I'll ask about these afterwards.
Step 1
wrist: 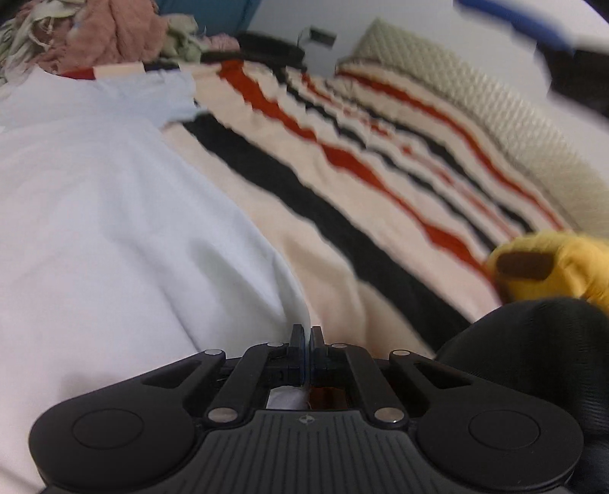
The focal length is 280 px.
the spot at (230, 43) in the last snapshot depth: 47.9 inches
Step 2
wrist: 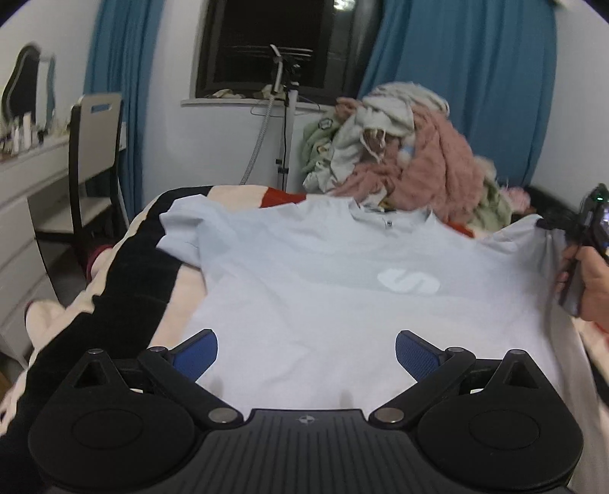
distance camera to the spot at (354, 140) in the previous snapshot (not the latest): 23.6 inches
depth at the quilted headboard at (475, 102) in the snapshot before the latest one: 38.5 inches
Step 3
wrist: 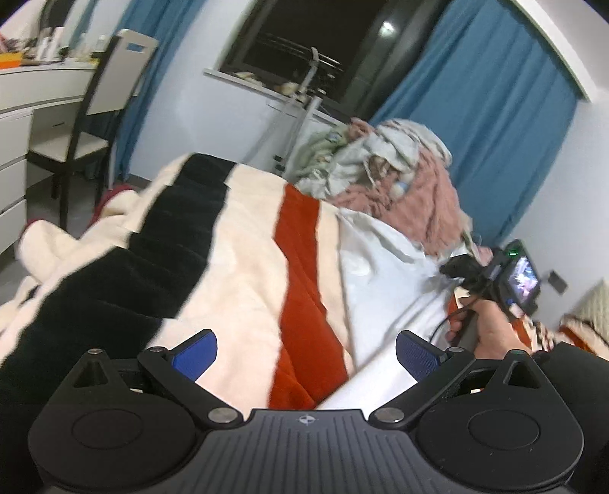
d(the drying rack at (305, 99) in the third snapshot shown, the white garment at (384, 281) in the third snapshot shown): 45.6 inches
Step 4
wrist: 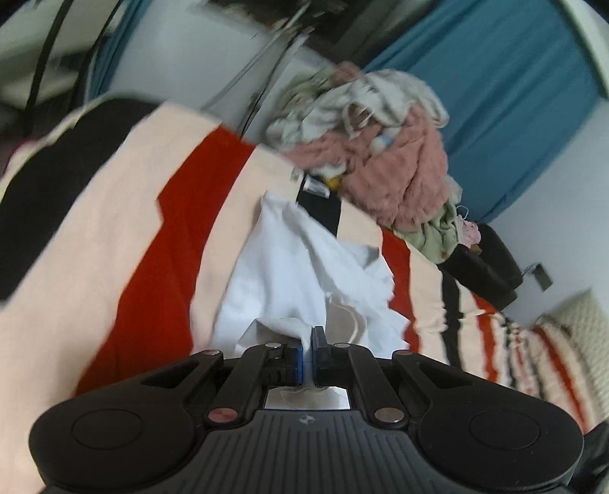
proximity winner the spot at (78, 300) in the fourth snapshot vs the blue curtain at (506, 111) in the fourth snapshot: the spot at (78, 300) in the fourth snapshot
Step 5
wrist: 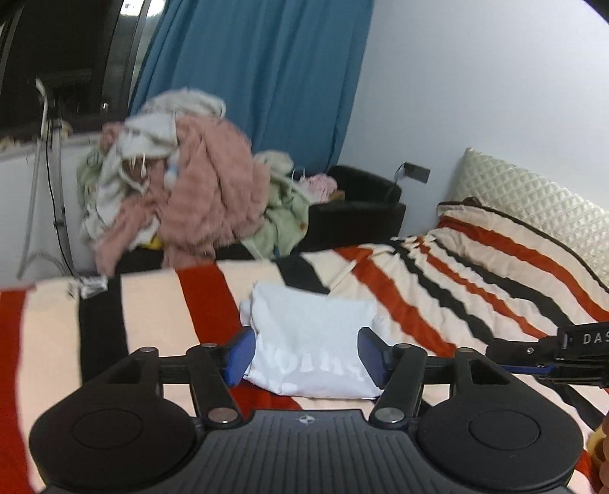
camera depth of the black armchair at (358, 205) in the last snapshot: 54.1 inches
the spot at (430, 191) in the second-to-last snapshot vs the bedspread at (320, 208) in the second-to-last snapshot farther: the spot at (430, 191) in the second-to-last snapshot
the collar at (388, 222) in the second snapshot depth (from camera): 21.5 inches
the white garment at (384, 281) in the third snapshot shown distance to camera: 19.4 inches
